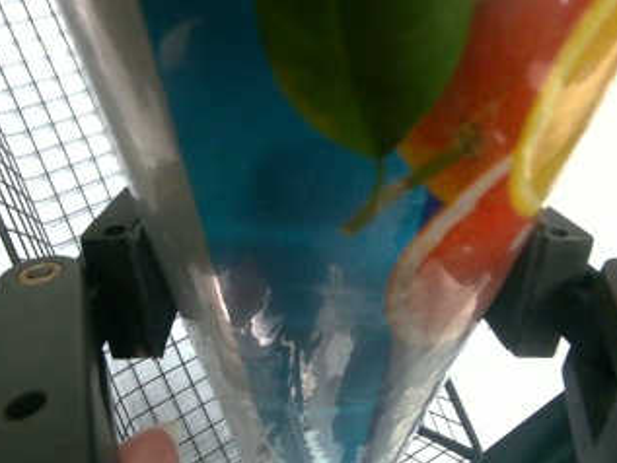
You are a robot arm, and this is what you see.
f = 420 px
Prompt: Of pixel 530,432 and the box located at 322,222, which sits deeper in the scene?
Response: Pixel 530,432

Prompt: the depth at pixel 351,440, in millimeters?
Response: About 95 millimeters

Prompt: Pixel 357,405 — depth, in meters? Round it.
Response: About 0.09 meters

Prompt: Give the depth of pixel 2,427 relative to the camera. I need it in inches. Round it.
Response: About 2 inches

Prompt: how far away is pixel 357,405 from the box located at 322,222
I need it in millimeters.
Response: About 48 millimeters

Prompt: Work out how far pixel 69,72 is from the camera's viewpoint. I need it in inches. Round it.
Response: About 9 inches

